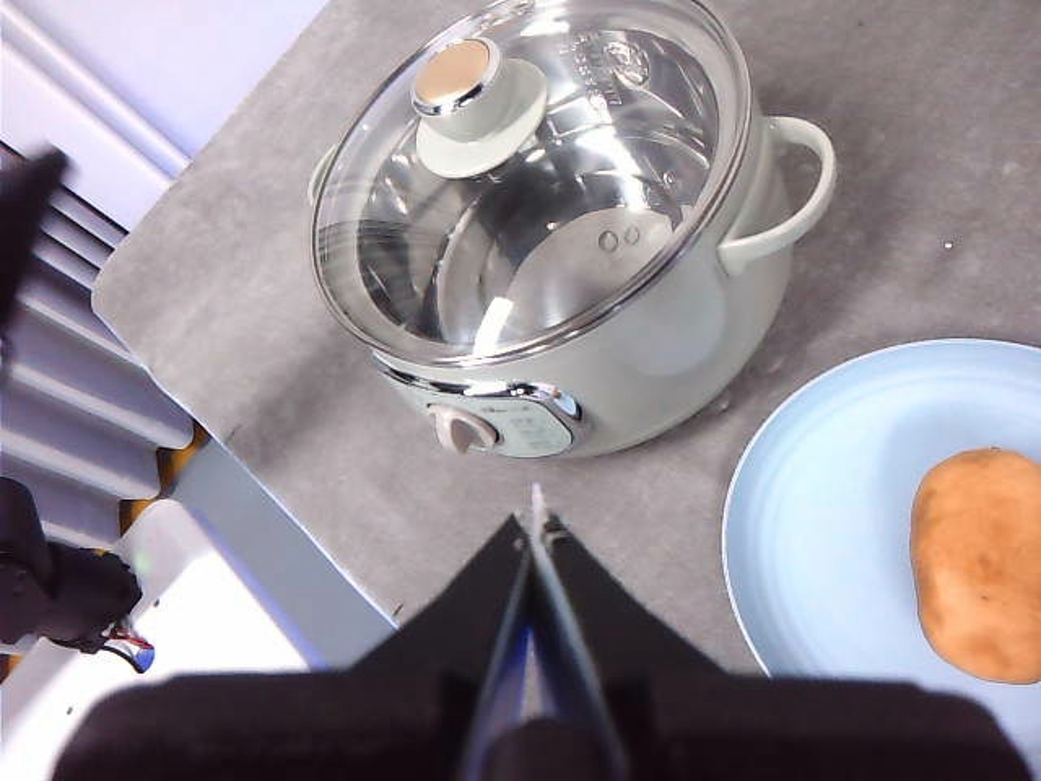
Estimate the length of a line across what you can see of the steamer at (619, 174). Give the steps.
Real span ≈ 22.4 cm
Endpoints: (392, 382), (744, 61)
Span in the image = √((744 − 392)² + (382 − 61)²) = 476 px
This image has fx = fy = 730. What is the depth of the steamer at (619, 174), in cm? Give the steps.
Distance = focal length × real span ÷ span in the image = 730 × 22.4 ÷ 476 = 34.4 cm
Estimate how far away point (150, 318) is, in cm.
68.7
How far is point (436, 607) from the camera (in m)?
0.093
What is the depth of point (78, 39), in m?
1.208
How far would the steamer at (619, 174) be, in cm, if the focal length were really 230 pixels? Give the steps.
Distance = focal length × real span ÷ span in the image = 230 × 22.4 ÷ 476 = 10.8 cm
